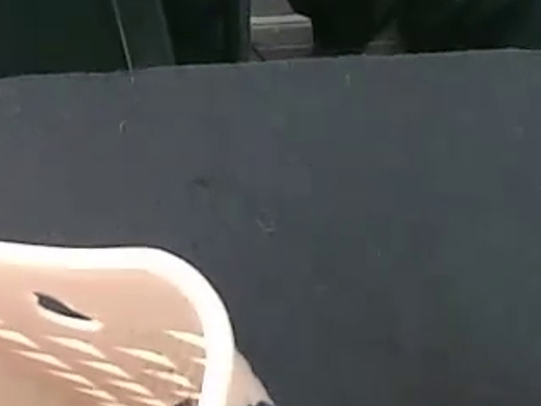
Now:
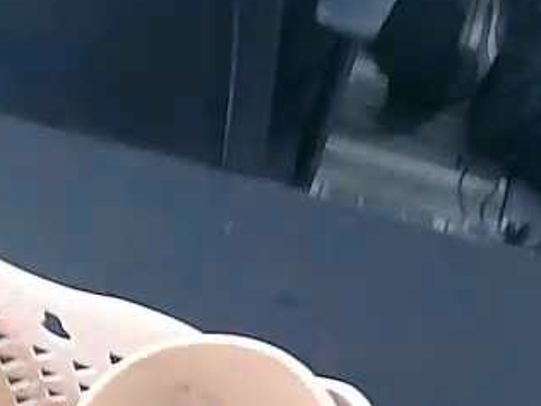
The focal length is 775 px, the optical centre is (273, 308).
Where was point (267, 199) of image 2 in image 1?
[162, 87]
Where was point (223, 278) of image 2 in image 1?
[130, 181]
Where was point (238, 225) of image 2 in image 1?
[135, 123]
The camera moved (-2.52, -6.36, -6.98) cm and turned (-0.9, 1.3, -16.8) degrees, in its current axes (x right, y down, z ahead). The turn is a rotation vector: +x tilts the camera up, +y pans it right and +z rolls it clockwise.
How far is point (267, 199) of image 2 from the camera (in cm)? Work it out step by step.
Same point in image 1: (162, 87)
Lens distortion: small
Without the rotation = (162, 87) rotated by (0.9, -1.3, 16.8) degrees = (215, 48)
Disparity in y = 48 - 199 = -151 px
Pixels from centre = 48 - 308 = -260 px
Depth = (focal length * move down - pixels from centre * move ahead) / disparity = (775 * (-6.36) - (-260) * (-6.98)) / (-151) = (-4929 - 1814.8) / (-151) = -6743.8 / (-151) = 44.7 cm
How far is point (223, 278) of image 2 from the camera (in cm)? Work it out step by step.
Same point in image 1: (130, 181)
Lens distortion: small
Without the rotation = (130, 181) rotated by (0.9, -1.3, 16.8) degrees = (156, 129)
Disparity in y = 129 - 278 = -149 px
Pixels from centre = 129 - 308 = -179 px
Depth = (focal length * move down - pixels from centre * move ahead) / disparity = (775 * (-6.36) - (-179) * (-6.98)) / (-149) = (-4929 - 1249.42) / (-149) = -6178.42 / (-149) = 41.5 cm
